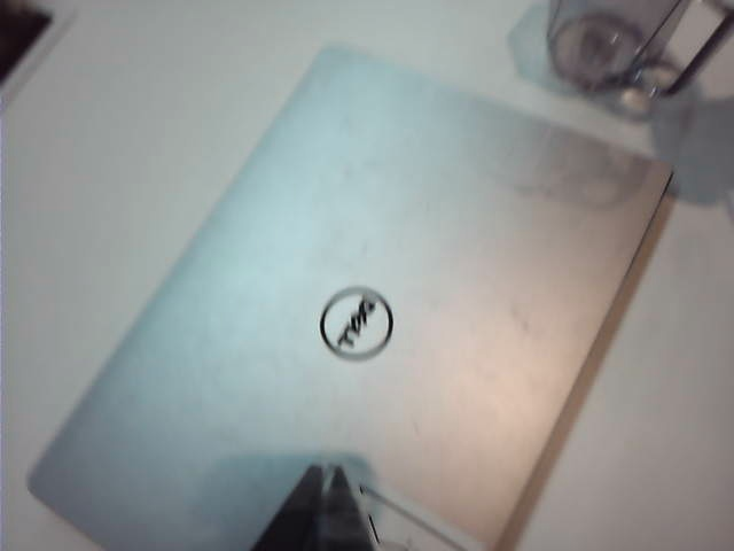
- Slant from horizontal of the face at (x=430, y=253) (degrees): 0
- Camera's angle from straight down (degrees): 19
